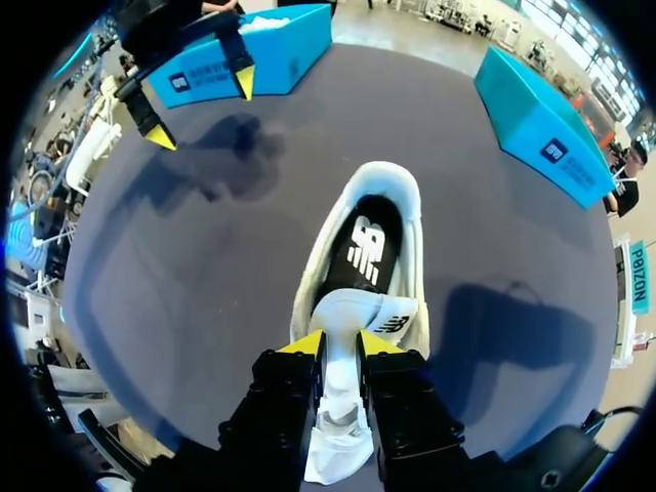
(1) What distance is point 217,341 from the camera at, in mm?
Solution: 197 millimeters, roughly.
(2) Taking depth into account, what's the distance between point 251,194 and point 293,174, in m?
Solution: Straight line: 0.058 meters.
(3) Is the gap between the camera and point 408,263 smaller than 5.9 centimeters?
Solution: no
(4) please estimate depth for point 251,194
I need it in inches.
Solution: Maybe 9.7 inches.
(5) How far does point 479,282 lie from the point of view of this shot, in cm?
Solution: The depth is 22.5 centimeters.
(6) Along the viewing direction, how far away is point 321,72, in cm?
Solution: Somewhere near 33.1 centimeters.
